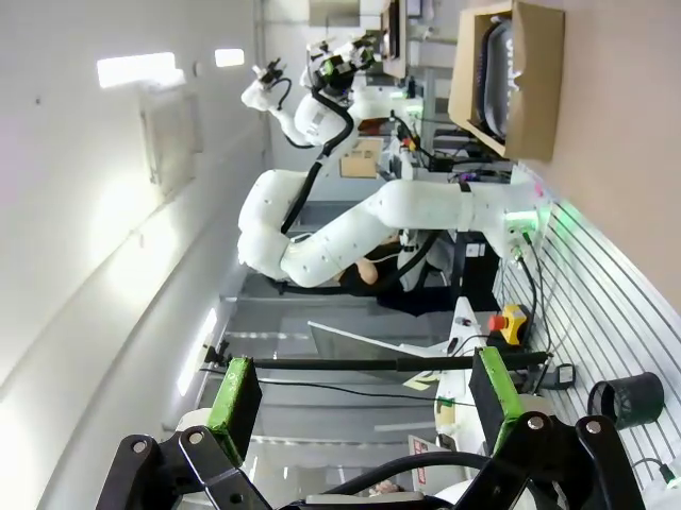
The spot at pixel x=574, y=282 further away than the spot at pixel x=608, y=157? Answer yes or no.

Yes.

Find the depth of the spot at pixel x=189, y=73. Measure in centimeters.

About 288.0 cm.

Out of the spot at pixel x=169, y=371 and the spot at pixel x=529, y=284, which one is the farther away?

The spot at pixel x=169, y=371.

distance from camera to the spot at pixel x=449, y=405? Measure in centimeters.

About 118.0 cm.

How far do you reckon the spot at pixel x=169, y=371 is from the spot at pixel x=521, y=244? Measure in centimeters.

About 272.1 cm.

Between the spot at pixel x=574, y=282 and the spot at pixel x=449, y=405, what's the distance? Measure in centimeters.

About 66.5 cm.

